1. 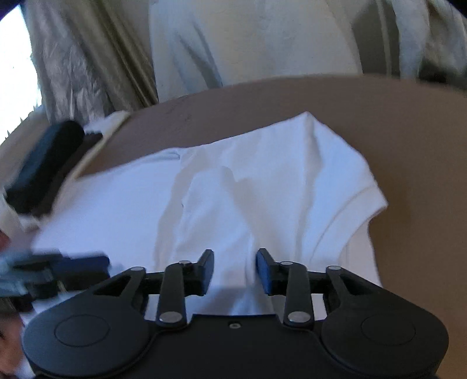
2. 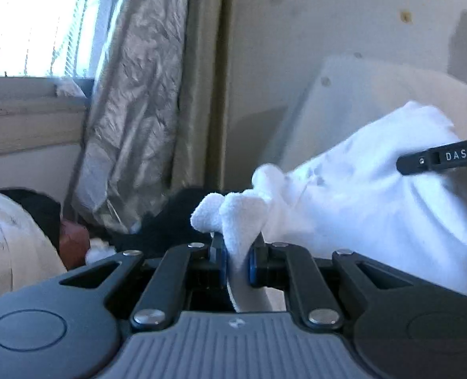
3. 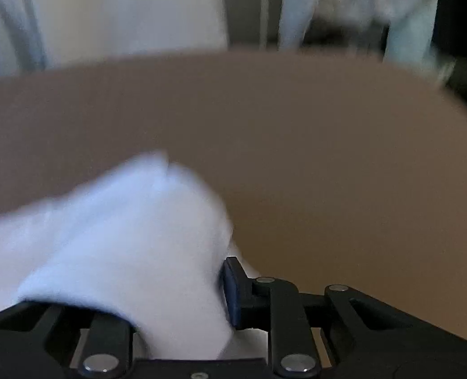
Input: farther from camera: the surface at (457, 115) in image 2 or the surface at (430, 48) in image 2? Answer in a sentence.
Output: Between the surface at (457, 115) in image 2 and the surface at (430, 48) in image 2, the more distant from the lens is the surface at (430, 48) in image 2.
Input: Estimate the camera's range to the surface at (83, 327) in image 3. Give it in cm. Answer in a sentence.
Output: The surface at (83, 327) in image 3 is at a depth of 7.7 centimetres.
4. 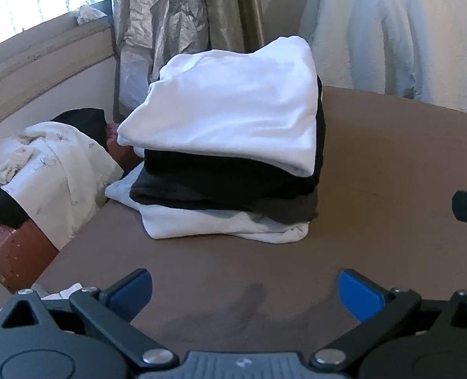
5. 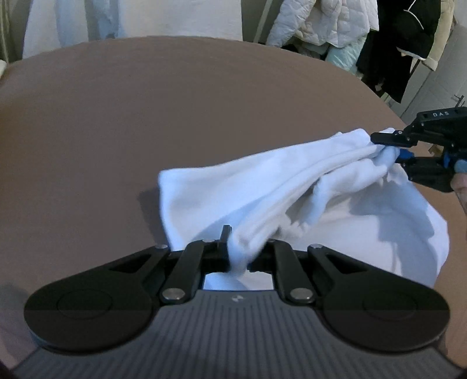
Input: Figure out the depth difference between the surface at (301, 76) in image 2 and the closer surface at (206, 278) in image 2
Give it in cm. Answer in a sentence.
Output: The depth of the surface at (301, 76) in image 2 minus the depth of the surface at (206, 278) in image 2 comes out to 121.0 centimetres.
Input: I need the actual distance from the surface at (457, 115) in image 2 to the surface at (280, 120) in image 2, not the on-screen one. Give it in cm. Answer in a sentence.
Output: The vector from the surface at (457, 115) in image 2 to the surface at (280, 120) in image 2 has a length of 80.7 centimetres.
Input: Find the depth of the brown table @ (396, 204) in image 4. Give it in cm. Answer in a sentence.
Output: Looking through the camera, the brown table @ (396, 204) in image 4 is about 39.5 centimetres away.
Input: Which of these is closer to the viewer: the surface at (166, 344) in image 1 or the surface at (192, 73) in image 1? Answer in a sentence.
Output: Comparing the surface at (166, 344) in image 1 with the surface at (192, 73) in image 1, the nearer to the camera is the surface at (166, 344) in image 1.
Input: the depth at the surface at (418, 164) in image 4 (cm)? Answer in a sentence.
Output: The estimated depth of the surface at (418, 164) in image 4 from the camera is 46.5 centimetres.
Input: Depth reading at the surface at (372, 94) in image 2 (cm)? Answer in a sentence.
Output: The surface at (372, 94) in image 2 lies at roughly 91.8 centimetres from the camera.
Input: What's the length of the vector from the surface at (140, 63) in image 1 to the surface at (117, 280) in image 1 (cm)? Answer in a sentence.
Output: A string stretched from the surface at (140, 63) in image 1 to the surface at (117, 280) in image 1 would measure 140.2 centimetres.
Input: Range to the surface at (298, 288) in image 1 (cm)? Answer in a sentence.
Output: Seen from the camera, the surface at (298, 288) in image 1 lies at a depth of 7.5 centimetres.
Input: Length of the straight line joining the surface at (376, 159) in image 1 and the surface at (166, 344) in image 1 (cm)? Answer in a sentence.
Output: From the surface at (376, 159) in image 1 to the surface at (166, 344) in image 1 it is 29.0 centimetres.
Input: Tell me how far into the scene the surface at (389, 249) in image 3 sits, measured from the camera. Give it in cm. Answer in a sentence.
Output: The camera depth at the surface at (389, 249) in image 3 is 30.0 centimetres.
